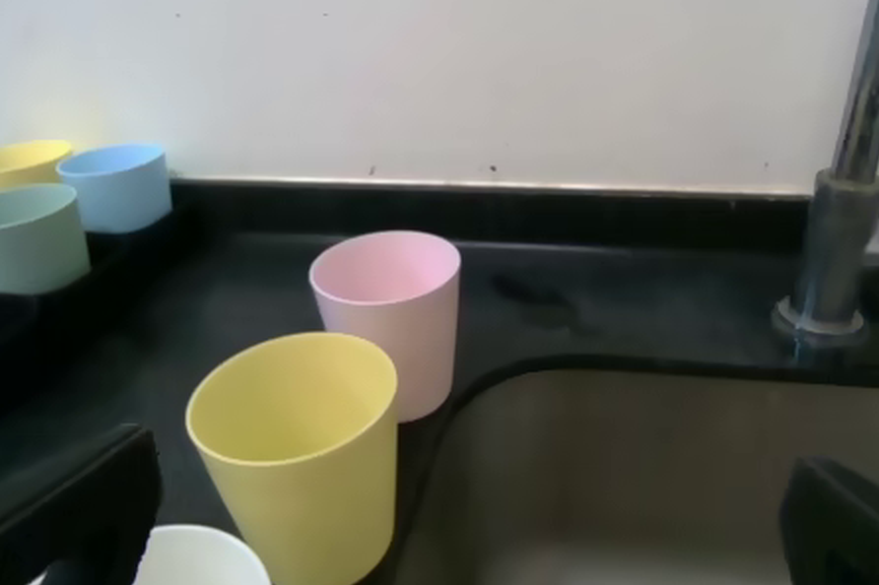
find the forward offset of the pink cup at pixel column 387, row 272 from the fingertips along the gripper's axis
approximately 0.241 m
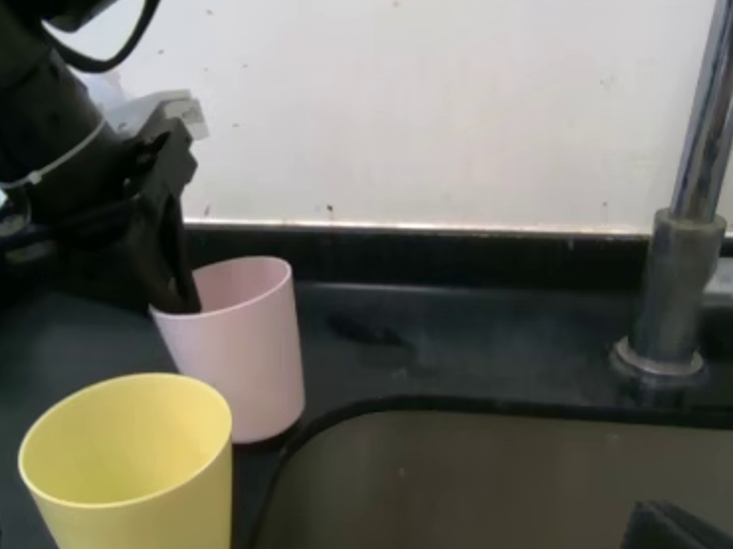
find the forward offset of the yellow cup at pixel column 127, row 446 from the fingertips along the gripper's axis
approximately 0.141 m
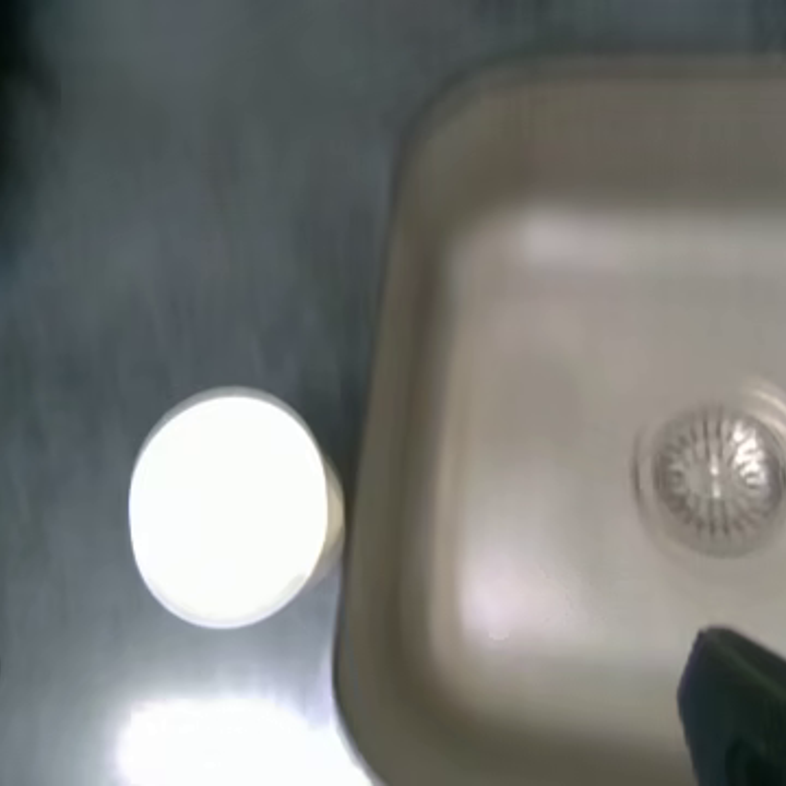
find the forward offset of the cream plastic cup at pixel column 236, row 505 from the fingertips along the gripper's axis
approximately 0.144 m
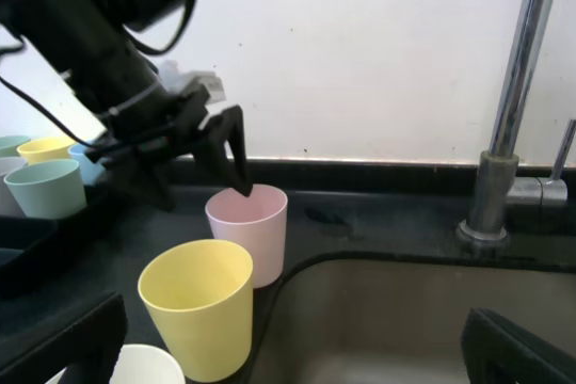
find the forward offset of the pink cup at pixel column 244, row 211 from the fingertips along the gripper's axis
approximately 0.240 m
